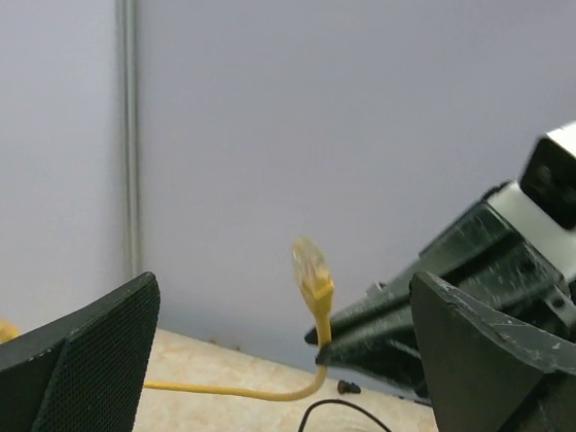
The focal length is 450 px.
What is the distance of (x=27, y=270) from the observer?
2.560 ft

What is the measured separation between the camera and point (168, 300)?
1.05 metres

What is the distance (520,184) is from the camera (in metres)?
0.24

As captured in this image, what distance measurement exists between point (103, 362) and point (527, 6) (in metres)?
0.78

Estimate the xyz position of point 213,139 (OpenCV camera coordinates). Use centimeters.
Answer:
(-15.3, -15.6, 91.0)

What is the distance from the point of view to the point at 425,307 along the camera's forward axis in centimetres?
13.3

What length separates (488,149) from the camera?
29.09 inches

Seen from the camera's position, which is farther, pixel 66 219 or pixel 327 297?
pixel 66 219

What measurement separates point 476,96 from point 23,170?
76.1cm

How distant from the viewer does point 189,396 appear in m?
0.79

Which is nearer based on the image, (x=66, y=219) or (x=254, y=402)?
(x=254, y=402)

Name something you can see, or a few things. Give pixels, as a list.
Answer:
- plug [312,267]

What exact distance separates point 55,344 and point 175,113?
89.4cm

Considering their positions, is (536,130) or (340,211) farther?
(340,211)

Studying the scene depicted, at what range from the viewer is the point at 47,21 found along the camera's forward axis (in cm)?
73.5

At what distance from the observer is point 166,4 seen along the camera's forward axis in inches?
34.44

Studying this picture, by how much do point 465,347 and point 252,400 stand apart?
764 millimetres

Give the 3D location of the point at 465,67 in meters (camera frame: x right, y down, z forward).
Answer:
(0.286, -0.239, 0.720)
